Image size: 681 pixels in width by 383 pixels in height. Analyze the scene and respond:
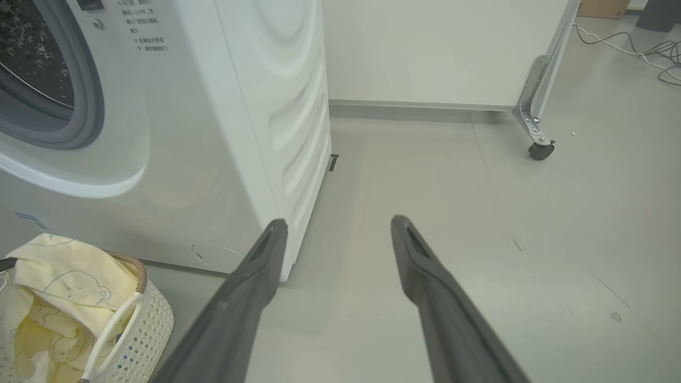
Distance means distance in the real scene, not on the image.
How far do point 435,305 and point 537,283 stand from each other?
55.4cm

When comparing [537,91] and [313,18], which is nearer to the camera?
[313,18]

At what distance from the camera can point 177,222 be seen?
0.397 m

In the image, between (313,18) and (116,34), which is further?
(313,18)

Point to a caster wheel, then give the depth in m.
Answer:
[540,150], 0.720 m

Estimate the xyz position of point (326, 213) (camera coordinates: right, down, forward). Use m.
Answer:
(-0.029, 0.052, 0.640)

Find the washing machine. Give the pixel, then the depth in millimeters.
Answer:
[213,133], 261 millimeters

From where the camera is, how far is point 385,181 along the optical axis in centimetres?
71.0

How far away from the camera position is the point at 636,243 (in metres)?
0.531

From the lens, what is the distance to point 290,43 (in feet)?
1.263

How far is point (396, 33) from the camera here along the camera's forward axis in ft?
2.354

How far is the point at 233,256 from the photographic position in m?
0.444

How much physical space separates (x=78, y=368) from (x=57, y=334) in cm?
5.6

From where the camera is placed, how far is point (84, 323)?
0.314 m

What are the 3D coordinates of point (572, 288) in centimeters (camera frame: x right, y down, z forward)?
(43.2, 17.8, 47.7)

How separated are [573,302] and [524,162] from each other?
40.8 centimetres

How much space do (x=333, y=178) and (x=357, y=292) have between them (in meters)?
0.326

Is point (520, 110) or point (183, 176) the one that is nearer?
point (183, 176)

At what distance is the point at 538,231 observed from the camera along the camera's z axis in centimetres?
57.0
